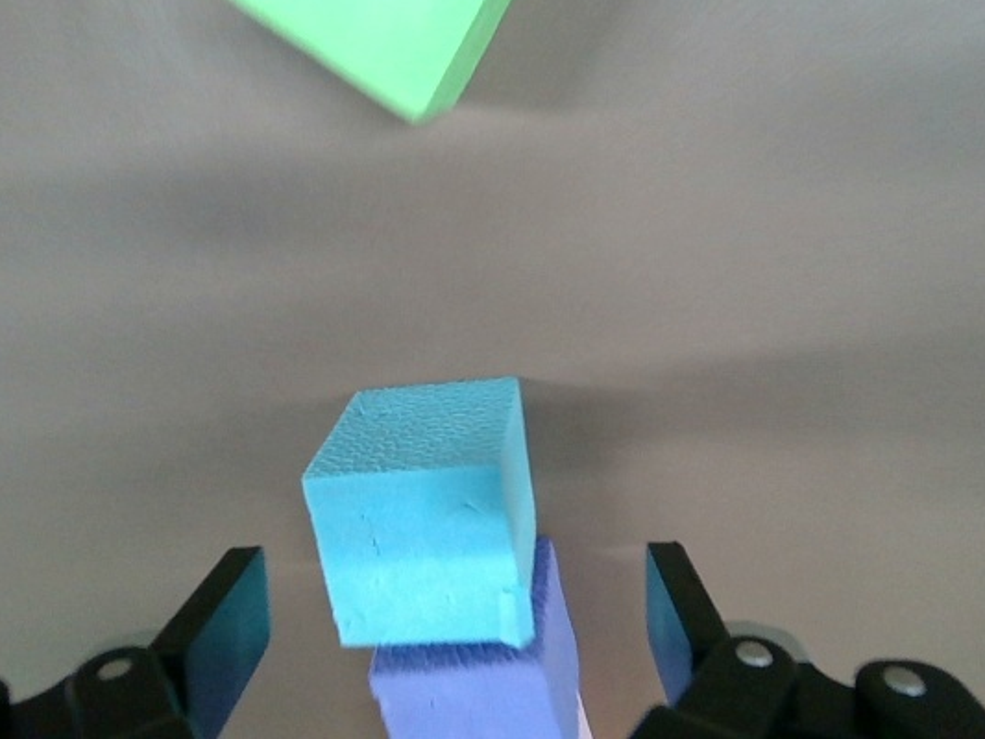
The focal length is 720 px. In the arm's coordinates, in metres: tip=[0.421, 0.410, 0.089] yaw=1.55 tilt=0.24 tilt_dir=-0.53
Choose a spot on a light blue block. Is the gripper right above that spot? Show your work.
Light blue block: pixel (422, 534)
Where the gripper would land: (480, 470)
Error right in the picture ≈ -0.017 m
Error up in the picture ≈ -0.020 m
Picture right, in the arm's axes = (cos(yaw), sin(yaw)) = (cos(1.55), sin(1.55)) = (0.021, 1.000)
Picture up, in the arm's axes = (-sin(yaw), cos(yaw)) = (-1.000, 0.021)
Move = error right × picture right + error up × picture up = -0.017 × (0.021, 1.000) + (-0.020) × (-1.000, 0.021) = (0.020, -0.017) m
Goal = tip + move = (0.421, 0.410) + (0.020, -0.017) = (0.441, 0.393) m
Length of the move = √(0.020² + (-0.017)²) = 0.026 m
Lined up (within 0.02 m)? 0.026 ≥ 0.02, so no
